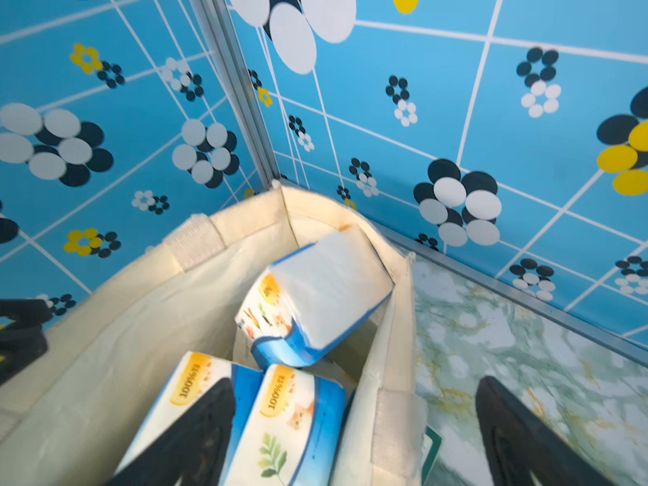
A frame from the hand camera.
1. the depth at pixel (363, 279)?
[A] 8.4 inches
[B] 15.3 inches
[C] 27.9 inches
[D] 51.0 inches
[A]
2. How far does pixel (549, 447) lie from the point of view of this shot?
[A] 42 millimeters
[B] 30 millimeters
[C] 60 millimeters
[C]
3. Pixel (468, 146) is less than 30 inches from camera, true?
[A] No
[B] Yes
[B]
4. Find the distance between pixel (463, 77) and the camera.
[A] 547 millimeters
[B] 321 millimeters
[B]
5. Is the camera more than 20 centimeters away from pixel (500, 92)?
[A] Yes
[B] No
[A]
